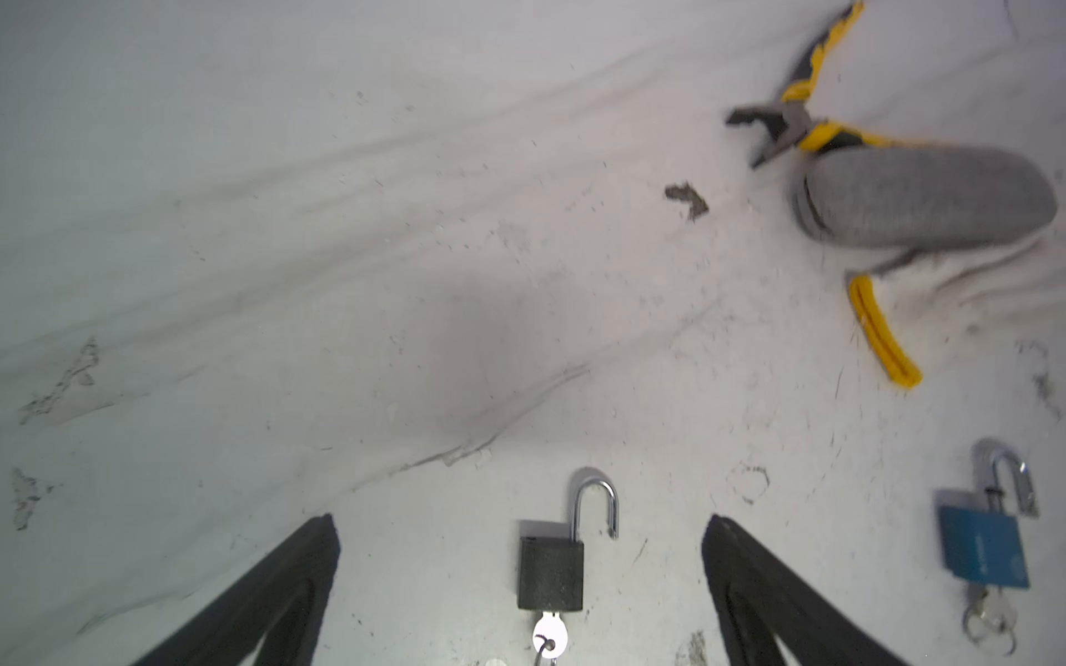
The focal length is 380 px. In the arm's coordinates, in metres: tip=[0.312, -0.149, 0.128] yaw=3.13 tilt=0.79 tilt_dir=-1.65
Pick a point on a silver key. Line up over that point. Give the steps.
Silver key: at (549, 637)
Going straight down, the gripper lands at: (504, 501)
Error right in the image ≈ 0.023 m
Error up in the image ≈ -0.058 m
Image right, in the arm's axes = (cos(yaw), sin(yaw)) = (cos(3.13), sin(3.13)) = (-1.000, 0.012)
Image up, in the arm's axes = (-sin(yaw), cos(yaw)) = (-0.012, -1.000)
Move = error right × image right + error up × image up = 0.023 × (-1.000, 0.012) + (-0.058) × (-0.012, -1.000) = (-0.022, 0.058) m
Goal = tip + move = (0.312, -0.149) + (-0.022, 0.058) = (0.290, -0.091) m
Length of the move = √((-0.022)² + 0.058²) = 0.062 m
Lined up already (within 0.02 m)? 0.062 ≥ 0.02, so no
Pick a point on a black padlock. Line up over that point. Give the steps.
Black padlock: at (549, 574)
Going straight down, the gripper lands at: (504, 501)
Error right in the image ≈ 0.021 m
Error up in the image ≈ -0.030 m
Image right, in the arm's axes = (cos(yaw), sin(yaw)) = (cos(3.13), sin(3.13)) = (-1.000, 0.012)
Image up, in the arm's axes = (-sin(yaw), cos(yaw)) = (-0.012, -1.000)
Move = error right × image right + error up × image up = 0.021 × (-1.000, 0.012) + (-0.030) × (-0.012, -1.000) = (-0.021, 0.030) m
Goal = tip + move = (0.312, -0.149) + (-0.021, 0.030) = (0.291, -0.119) m
Length of the move = √((-0.021)² + 0.030²) = 0.037 m
Lined up already (within 0.02 m)? 0.037 ≥ 0.02, so no
